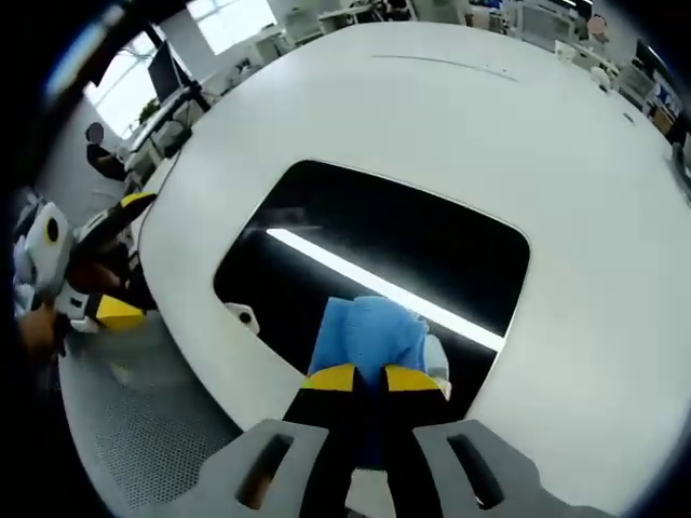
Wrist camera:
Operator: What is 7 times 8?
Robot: 7 times 8 is 56.
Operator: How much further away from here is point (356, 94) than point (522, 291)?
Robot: 13.7 centimeters
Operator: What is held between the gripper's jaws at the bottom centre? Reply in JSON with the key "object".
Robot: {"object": "blue cloth"}
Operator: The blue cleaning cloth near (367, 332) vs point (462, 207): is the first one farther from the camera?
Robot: no
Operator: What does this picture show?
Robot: A gripper holds a blue cloth over a glossy black panel on a white table, in a room with desks and windows.
